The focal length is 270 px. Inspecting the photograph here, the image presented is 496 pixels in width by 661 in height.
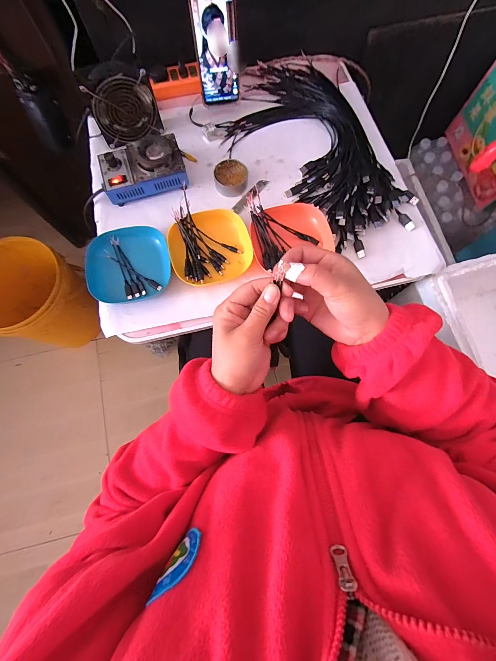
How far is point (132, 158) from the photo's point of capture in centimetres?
50.5

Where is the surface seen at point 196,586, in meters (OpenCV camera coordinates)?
(-0.034, 0.166, 0.178)

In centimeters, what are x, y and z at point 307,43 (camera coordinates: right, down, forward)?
(15.0, -71.6, 68.6)

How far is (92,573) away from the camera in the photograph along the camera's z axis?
191 millimetres

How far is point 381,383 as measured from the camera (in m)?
0.270

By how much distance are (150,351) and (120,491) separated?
68.9cm

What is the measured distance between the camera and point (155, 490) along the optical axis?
0.292m

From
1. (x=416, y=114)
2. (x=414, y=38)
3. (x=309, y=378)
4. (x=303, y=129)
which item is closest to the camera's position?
(x=309, y=378)

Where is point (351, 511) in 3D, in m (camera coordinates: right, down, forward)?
(0.077, 0.134, 0.204)

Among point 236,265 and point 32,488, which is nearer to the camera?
point 236,265

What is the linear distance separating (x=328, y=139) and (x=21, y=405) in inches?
49.87

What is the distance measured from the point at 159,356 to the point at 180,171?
605mm

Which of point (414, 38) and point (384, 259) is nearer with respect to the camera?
point (384, 259)

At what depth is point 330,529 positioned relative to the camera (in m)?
0.198

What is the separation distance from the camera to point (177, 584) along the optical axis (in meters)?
0.183

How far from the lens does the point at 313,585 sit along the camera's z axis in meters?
0.167

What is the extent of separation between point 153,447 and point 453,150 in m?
1.234

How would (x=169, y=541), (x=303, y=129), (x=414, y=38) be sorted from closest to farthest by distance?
(x=169, y=541) < (x=303, y=129) < (x=414, y=38)

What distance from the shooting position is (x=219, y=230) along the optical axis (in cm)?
49.9

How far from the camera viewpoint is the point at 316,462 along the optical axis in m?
0.253

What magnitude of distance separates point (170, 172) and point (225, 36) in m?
0.251

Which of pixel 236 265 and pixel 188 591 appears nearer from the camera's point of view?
pixel 188 591

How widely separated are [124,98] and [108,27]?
14.0 cm
